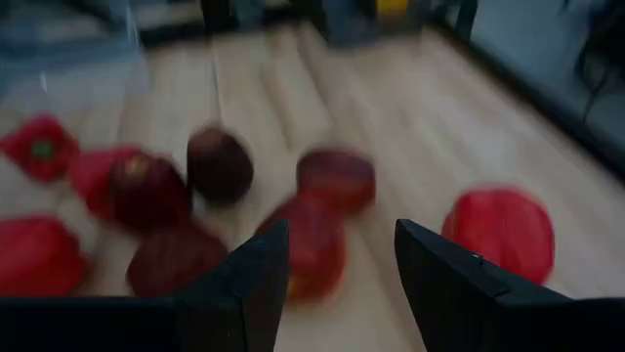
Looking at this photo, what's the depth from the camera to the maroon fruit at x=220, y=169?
29.5 cm.
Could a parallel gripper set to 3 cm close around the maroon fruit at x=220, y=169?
No.
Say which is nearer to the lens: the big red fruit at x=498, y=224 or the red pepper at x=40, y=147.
The big red fruit.
